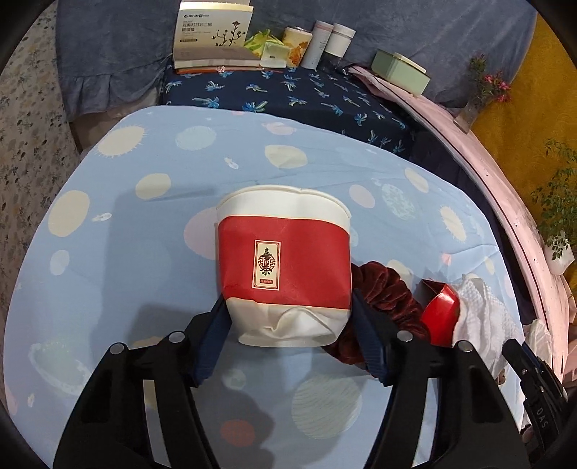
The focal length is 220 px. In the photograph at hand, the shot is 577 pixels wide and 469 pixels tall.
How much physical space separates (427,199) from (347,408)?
27.4 cm

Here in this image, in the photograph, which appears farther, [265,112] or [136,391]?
[265,112]

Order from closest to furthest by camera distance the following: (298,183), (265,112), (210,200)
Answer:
(210,200), (298,183), (265,112)

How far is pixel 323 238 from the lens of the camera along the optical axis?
12.2 cm

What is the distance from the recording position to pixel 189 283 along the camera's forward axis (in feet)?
0.426

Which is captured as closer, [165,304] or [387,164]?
[165,304]

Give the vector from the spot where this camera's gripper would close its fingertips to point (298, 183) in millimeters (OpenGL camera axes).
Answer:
(9, 81, -71)

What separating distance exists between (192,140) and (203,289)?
0.164m

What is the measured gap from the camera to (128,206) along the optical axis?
0.146m

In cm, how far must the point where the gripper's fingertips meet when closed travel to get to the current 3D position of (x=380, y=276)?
5.8

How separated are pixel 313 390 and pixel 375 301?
2.70 inches

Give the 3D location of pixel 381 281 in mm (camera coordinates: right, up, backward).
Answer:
(59, -30, -130)

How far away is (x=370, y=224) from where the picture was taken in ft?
0.643

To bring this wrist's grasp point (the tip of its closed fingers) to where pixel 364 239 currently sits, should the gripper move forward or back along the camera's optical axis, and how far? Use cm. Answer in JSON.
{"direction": "forward", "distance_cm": 5.3}

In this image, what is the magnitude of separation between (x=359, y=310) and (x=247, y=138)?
0.208m

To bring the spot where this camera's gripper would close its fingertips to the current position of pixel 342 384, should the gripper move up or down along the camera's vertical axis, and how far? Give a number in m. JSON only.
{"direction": "down", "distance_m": 0.060}

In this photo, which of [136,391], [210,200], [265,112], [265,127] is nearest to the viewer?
[136,391]

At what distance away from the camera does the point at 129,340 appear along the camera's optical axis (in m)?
0.097

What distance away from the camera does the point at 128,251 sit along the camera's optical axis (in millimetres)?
128

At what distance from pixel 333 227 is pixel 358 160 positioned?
0.540 feet

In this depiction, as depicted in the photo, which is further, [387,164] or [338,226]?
[387,164]

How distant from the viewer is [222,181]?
7.21 inches

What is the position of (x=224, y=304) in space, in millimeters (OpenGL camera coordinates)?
(-32, -34, -101)

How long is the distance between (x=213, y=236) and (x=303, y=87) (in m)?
0.468

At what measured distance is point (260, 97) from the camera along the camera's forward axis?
0.352 m

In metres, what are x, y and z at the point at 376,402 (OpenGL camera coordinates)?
(0.059, -0.115, -0.110)

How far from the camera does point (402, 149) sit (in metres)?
0.630
